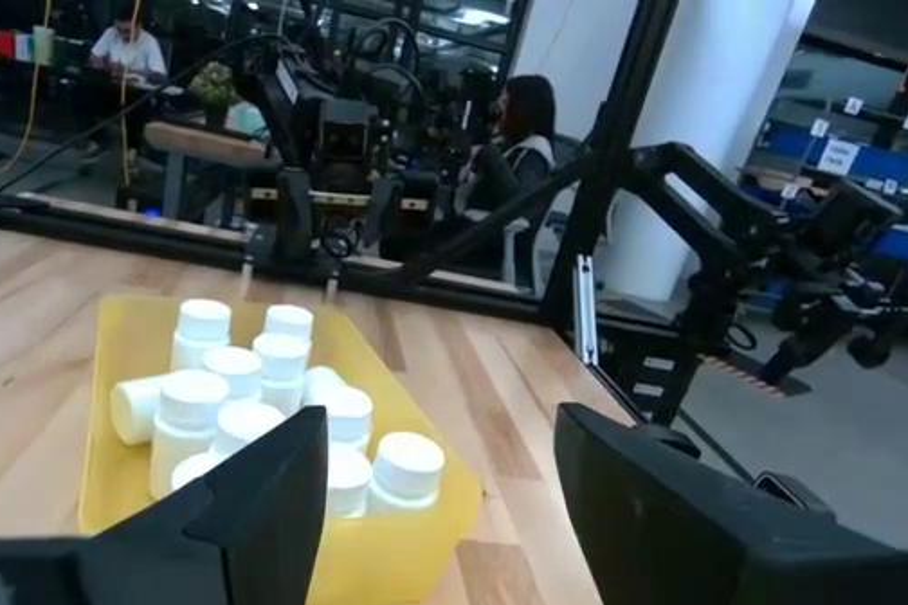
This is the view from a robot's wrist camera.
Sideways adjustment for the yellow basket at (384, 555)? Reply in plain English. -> Measured sideways from the fingers, the position of the yellow basket is 0.6 inches left.
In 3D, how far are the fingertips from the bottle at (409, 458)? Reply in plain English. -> From the end effector fingertips to the bottle at (409, 458) it is 7.8 inches.
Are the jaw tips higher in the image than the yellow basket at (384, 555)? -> Yes.
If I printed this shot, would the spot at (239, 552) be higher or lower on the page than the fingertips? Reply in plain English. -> In the shot, the spot at (239, 552) appears lower than the fingertips.
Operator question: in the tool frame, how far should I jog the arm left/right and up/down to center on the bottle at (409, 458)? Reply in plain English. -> In the gripper frame, pointing the fingers straight at the bottle at (409, 458) calls for a shift of 0.1 inches left and 4.3 inches down.
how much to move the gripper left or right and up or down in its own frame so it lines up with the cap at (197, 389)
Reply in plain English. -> To line the gripper up with the cap at (197, 389) in its own frame, it should move 4.7 inches left and 3.3 inches down.
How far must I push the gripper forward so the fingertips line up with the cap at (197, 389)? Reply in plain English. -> The forward distance from the fingertips along the approach axis to the cap at (197, 389) is 7.5 inches.
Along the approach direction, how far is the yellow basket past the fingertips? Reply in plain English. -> The forward offset of the yellow basket from the gripper's fingertips along the tool axis is 5.0 inches.
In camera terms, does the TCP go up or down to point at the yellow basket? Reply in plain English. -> Going by the hand-eye camera, the hand must shift toward the yellow basket down.
